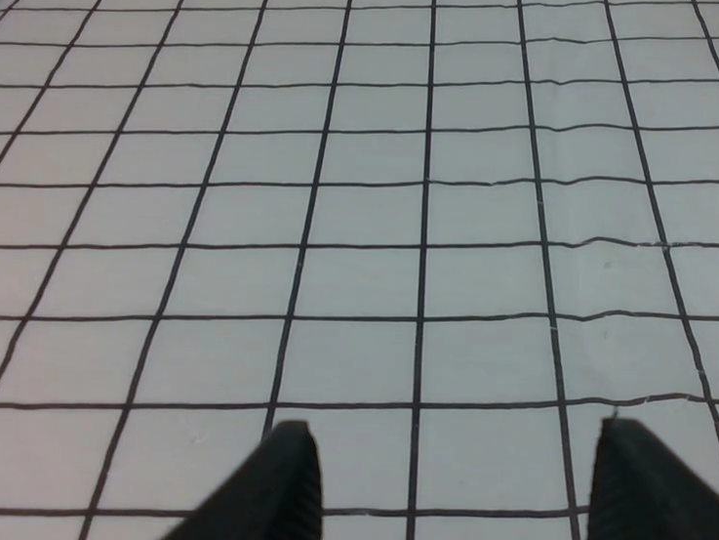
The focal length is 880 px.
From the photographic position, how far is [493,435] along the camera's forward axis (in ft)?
0.92

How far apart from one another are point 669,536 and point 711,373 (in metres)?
0.23

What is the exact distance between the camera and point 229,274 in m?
0.35

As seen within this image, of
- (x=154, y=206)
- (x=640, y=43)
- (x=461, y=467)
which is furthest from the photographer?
(x=640, y=43)

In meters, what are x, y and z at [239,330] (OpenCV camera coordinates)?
(-0.043, 0.022, 0.324)

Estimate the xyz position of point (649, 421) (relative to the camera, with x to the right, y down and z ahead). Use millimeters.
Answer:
(94, 49, 280)

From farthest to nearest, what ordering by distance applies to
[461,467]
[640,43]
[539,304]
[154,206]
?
[640,43]
[154,206]
[539,304]
[461,467]

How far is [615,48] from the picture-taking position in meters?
0.45

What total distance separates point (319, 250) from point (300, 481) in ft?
0.83

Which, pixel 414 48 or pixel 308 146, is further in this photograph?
pixel 414 48

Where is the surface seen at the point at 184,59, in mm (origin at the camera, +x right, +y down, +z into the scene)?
(-90, -110, 470)

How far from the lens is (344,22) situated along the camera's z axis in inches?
19.35

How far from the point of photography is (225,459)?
0.28 m

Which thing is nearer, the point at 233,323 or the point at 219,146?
the point at 233,323

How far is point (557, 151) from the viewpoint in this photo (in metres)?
0.39

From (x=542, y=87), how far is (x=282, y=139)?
0.13 meters

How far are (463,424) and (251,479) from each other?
0.19 meters

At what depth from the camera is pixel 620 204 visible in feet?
1.19

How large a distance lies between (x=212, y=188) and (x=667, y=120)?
0.21m

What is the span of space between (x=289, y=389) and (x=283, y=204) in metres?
0.10

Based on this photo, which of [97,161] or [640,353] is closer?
[640,353]

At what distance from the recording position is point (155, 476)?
280mm

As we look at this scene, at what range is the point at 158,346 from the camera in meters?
0.32
